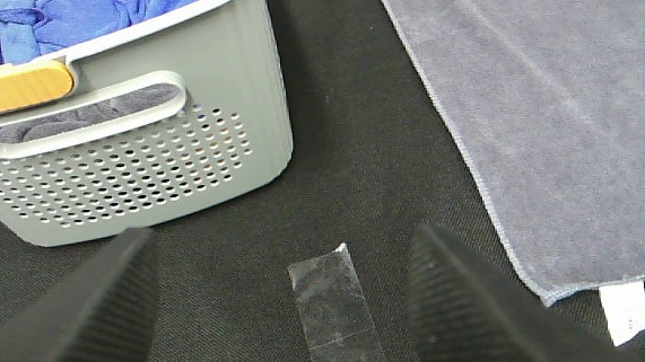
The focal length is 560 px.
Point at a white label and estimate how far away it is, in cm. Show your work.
Position in the image: (624, 301)
Opposite edges: (621, 284), (629, 339)
Apparent size = sqrt((629 - 621)**2 + (339 - 284)**2) = 56 px
Physical size ~ 3.1 cm
Depth = focal length * physical size / apparent size = 560 * 3.1 / 56 = 31.0 cm
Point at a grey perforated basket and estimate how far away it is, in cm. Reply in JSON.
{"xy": [154, 166], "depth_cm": 36.9}
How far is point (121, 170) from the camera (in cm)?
36.1
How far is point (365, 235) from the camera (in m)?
0.393
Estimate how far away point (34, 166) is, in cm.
33.9
